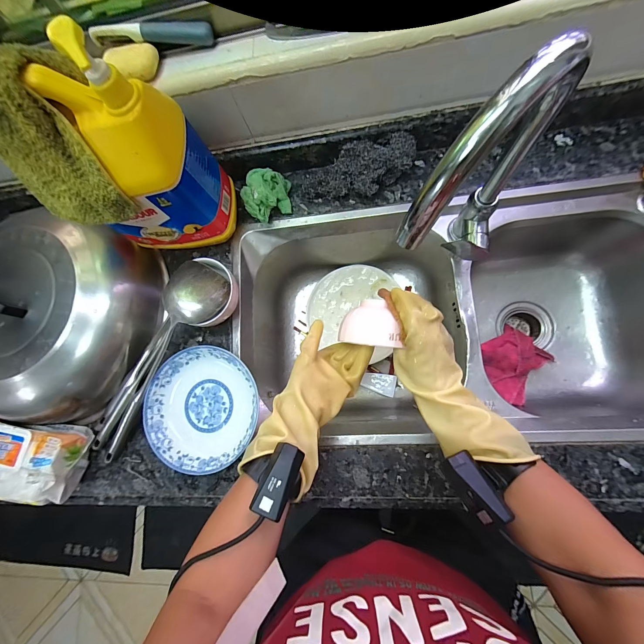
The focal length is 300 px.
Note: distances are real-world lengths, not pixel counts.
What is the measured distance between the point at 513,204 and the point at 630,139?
19.8 cm

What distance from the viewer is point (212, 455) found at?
47.5 cm

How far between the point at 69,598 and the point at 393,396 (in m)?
1.72

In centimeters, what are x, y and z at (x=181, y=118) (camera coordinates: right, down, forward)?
(-18.5, -26.7, 39.2)

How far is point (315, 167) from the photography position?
56.0 centimetres

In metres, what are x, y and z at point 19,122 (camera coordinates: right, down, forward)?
(-0.312, -0.206, 0.308)

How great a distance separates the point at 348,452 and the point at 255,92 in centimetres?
55.6

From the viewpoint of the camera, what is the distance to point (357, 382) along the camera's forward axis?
42.4 cm

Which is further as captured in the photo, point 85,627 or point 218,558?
point 85,627

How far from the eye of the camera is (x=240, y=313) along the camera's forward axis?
535mm

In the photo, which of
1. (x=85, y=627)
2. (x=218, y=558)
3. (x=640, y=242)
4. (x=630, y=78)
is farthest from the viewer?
(x=85, y=627)

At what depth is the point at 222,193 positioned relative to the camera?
49.6cm

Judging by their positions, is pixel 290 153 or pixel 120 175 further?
pixel 290 153

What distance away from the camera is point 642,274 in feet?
1.67

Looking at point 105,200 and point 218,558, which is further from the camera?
point 105,200

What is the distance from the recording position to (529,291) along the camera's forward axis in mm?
645

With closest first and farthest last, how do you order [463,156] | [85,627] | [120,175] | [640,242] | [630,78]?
[463,156]
[120,175]
[630,78]
[640,242]
[85,627]

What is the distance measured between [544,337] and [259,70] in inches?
27.83

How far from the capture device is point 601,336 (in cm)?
59.0

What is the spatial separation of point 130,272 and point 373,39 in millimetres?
503

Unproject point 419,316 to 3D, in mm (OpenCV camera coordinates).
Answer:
(118, -7, 363)

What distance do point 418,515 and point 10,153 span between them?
699mm

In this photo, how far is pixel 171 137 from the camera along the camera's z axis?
0.37 metres
